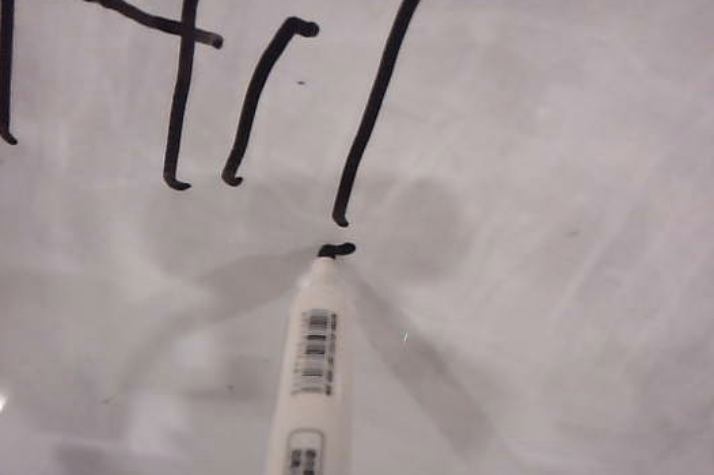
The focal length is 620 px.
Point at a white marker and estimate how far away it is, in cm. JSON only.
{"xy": [314, 387], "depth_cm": 12.1}
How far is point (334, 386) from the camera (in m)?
0.123
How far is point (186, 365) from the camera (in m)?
0.191
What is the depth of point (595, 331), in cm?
16.2
